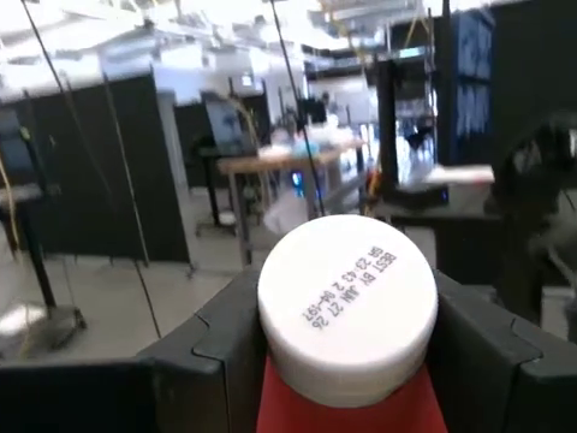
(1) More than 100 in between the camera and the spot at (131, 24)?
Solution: yes
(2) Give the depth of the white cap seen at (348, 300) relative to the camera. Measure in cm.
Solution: Roughly 8.5 cm.
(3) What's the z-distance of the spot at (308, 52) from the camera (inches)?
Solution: Somewhere near 183.6 in.
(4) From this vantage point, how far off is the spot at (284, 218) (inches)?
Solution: It's about 115.3 in away.
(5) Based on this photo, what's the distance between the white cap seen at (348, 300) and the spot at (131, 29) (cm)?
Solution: Straight line: 528.7 cm.
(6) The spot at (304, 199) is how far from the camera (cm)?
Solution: That's 281.4 cm.
